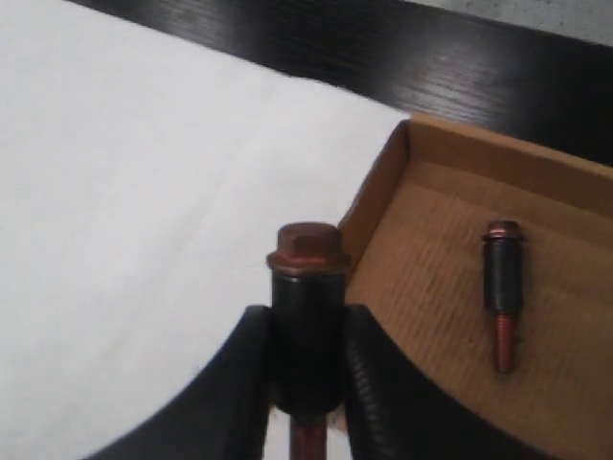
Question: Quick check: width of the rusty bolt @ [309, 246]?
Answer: Around 0.6 in across.

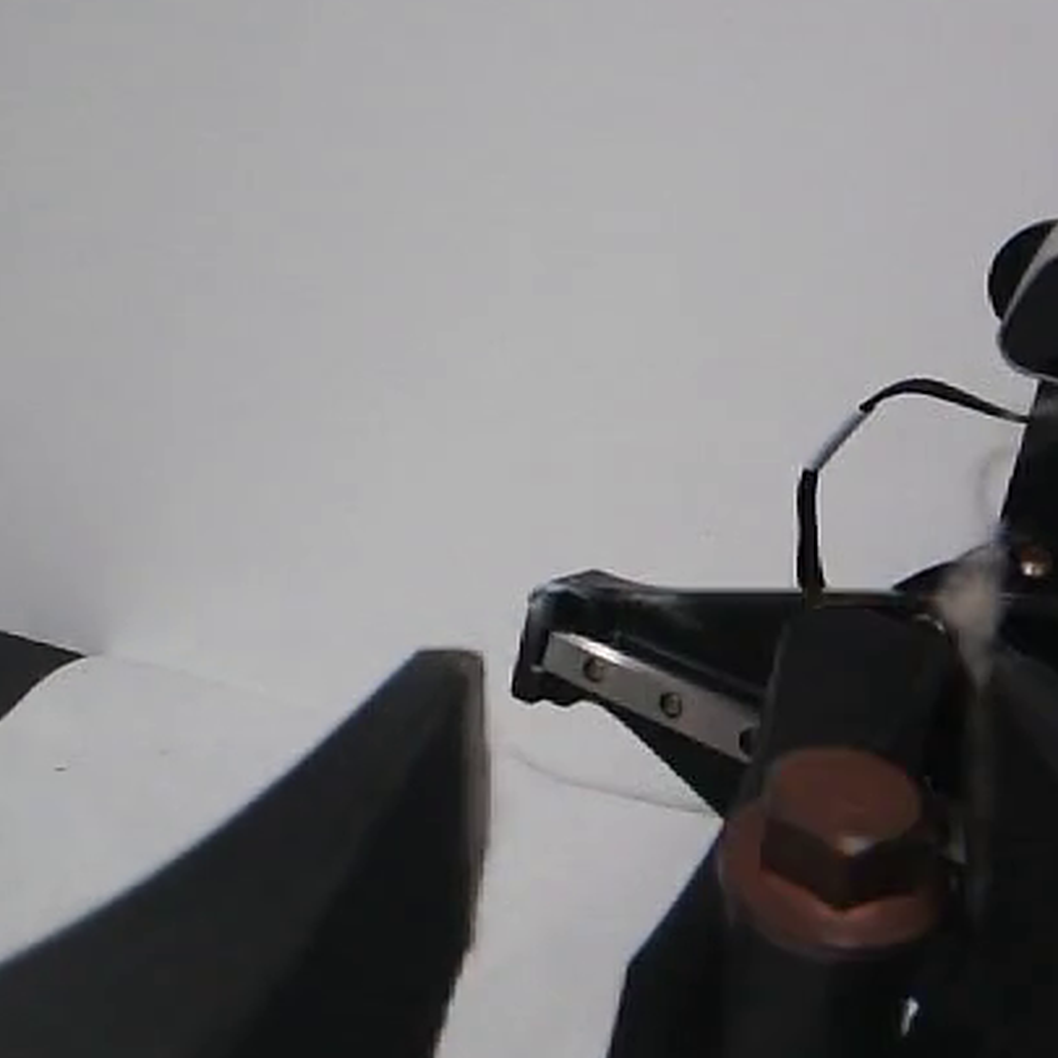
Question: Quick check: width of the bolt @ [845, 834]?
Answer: Around 0.6 in across.

